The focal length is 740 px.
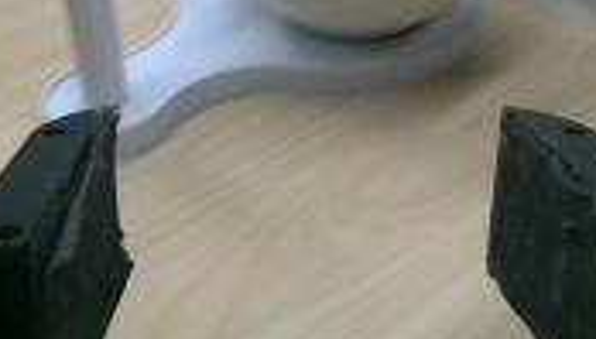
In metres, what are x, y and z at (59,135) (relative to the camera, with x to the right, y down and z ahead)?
(-0.030, -0.004, 0.091)

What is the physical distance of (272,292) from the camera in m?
0.260

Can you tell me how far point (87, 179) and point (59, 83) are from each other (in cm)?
26.5

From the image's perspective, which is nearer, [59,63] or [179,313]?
[179,313]

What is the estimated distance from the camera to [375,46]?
0.356 metres

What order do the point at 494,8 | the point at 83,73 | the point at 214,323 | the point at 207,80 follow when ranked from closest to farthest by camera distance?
the point at 214,323
the point at 83,73
the point at 207,80
the point at 494,8

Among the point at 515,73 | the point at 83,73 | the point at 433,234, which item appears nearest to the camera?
the point at 433,234

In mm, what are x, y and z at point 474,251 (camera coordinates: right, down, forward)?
(63, 29, 276)

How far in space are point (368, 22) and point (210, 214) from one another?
11.6cm

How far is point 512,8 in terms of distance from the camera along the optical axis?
0.413 meters

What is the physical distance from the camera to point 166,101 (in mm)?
321

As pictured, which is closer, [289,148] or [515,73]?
[289,148]

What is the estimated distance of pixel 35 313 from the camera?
0.070m

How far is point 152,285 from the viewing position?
0.260 m

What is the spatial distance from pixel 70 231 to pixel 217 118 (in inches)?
10.17

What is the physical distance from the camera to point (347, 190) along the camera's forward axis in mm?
300

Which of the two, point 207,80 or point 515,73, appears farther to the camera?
point 515,73

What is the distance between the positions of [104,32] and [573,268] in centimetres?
24.8

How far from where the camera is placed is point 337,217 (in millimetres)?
289

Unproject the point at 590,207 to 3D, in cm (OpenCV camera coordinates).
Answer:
(3.1, 0.4, 8.2)

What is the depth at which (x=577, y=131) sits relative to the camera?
98 mm

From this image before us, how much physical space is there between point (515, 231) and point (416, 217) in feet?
0.620

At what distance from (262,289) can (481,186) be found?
101mm
